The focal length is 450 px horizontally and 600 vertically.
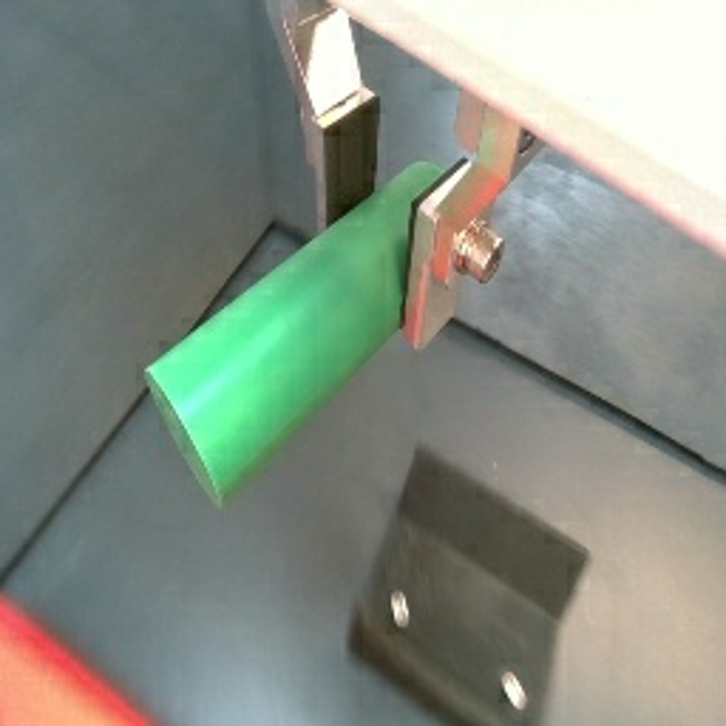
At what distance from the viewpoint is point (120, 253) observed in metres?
0.336

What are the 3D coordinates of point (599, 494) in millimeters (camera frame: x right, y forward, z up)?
(187, 336, -74)

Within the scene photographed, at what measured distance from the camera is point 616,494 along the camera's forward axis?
1.104ft

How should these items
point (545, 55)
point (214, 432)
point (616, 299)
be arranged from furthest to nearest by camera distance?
point (616, 299) > point (214, 432) > point (545, 55)

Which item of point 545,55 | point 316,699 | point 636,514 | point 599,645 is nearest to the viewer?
point 545,55

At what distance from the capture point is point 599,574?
309mm

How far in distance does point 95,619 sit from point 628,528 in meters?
0.370

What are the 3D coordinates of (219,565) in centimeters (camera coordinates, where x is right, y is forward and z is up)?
(-9.0, 29.7, -10.1)

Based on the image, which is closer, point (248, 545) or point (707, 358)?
point (248, 545)

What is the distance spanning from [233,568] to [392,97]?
32.1 cm

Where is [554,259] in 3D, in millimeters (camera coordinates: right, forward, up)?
(166, 368, 67)

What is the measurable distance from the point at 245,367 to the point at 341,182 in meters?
0.063

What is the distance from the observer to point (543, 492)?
33.4 centimetres

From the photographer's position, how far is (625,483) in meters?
0.342

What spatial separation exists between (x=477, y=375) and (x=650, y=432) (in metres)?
0.144

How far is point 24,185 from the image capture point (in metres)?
0.295

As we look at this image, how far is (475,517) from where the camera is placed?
0.972 feet

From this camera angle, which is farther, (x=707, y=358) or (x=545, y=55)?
(x=707, y=358)

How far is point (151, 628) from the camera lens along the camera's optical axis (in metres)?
0.277

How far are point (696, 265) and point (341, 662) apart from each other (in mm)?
343

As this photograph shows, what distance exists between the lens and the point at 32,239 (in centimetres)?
29.7

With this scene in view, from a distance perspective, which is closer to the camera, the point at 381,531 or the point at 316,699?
the point at 316,699

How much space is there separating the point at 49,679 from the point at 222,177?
306mm
